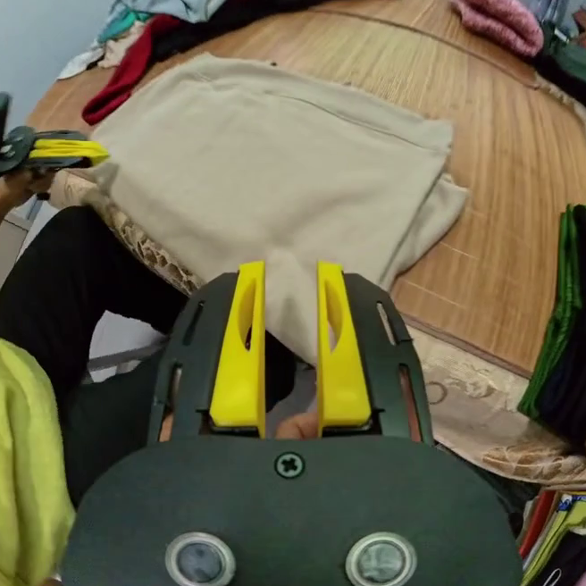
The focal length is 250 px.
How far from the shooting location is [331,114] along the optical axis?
1.087 ft

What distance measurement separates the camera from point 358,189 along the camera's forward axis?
29.5 centimetres

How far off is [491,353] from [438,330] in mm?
90

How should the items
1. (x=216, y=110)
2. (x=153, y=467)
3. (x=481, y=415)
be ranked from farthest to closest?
(x=216, y=110) > (x=481, y=415) > (x=153, y=467)

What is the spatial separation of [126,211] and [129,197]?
0.070 feet

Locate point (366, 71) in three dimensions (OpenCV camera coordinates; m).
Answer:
(0.155, -0.454, 0.375)

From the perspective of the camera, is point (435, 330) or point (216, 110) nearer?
point (435, 330)

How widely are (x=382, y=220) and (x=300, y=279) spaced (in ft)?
0.406

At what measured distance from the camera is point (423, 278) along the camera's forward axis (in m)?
0.291

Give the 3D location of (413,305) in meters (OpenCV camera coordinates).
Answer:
(0.148, 0.016, 0.287)

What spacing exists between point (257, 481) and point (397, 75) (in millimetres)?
623

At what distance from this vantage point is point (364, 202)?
11.46 inches

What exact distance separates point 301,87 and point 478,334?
0.478 meters

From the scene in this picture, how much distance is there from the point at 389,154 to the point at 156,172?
1.144 feet

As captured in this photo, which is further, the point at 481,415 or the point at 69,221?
the point at 69,221

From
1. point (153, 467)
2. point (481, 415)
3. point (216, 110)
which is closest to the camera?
point (153, 467)

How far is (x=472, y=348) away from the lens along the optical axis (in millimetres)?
266

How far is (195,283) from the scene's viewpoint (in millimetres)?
359

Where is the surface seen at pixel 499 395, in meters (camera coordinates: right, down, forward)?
(0.276, 0.142, 0.252)

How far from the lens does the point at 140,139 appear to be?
345 mm

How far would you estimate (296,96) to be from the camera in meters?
0.342

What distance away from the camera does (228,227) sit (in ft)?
0.980

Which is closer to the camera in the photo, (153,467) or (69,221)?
(153,467)
